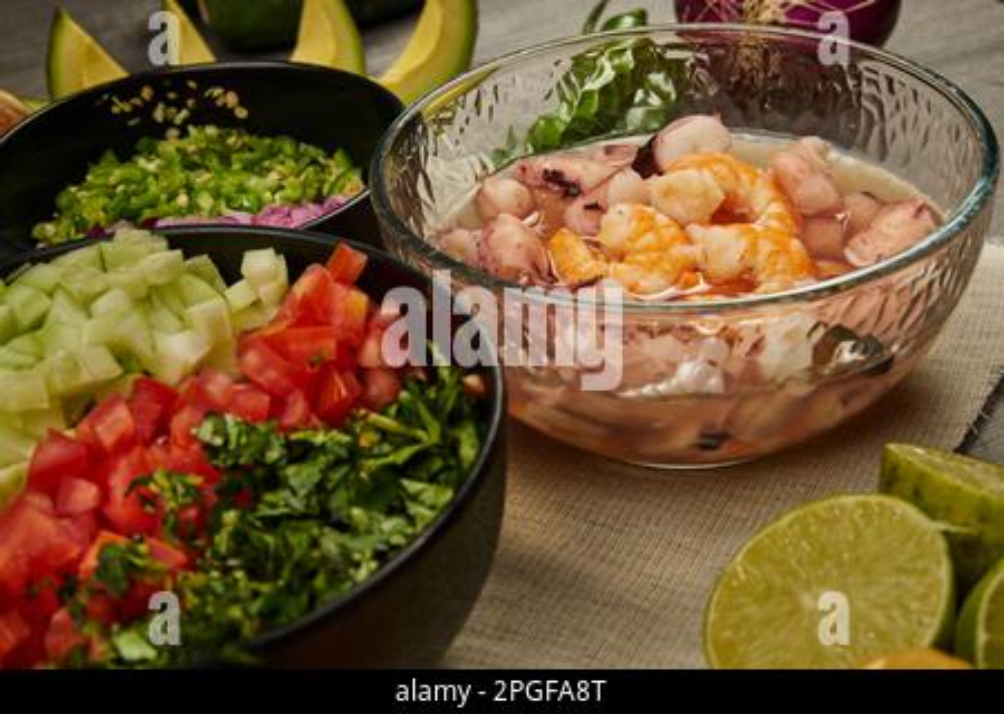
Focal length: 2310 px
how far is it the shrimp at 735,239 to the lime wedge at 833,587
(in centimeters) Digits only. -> 9.6
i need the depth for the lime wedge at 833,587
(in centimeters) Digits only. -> 46.5
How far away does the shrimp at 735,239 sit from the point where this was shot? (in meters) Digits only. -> 0.526
